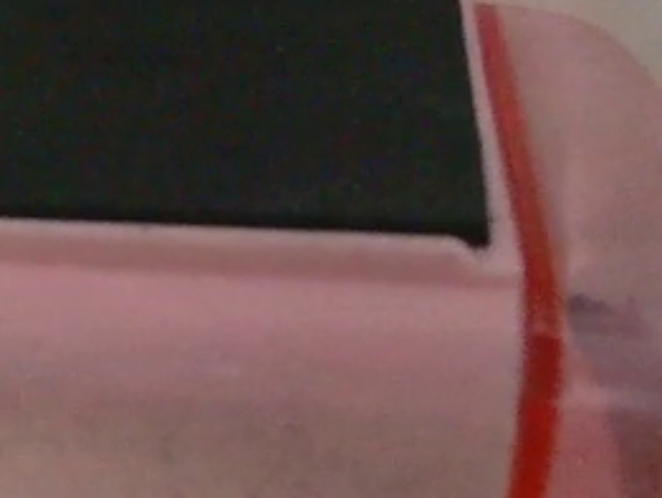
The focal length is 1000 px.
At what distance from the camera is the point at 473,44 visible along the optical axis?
79 millimetres

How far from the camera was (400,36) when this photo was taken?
7.7 cm

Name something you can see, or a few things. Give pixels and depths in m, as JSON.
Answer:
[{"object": "pink block", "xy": [125, 443], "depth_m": 0.050}]

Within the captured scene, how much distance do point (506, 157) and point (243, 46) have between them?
2.2 cm

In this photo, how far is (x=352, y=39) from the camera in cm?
7.6

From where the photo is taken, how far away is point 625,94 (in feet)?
0.29

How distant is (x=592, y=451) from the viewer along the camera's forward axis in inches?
2.12

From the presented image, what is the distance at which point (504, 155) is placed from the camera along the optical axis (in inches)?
2.57

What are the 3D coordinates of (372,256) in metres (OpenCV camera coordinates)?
(0.002, 0.000, 0.051)

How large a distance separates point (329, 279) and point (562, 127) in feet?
0.10

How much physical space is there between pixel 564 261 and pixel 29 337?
0.093 ft

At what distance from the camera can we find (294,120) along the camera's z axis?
0.06 meters

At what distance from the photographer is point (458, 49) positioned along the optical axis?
0.07 m

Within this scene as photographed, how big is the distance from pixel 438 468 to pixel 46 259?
0.02 m

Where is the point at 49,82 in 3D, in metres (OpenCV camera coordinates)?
(-0.020, -0.012, 0.068)
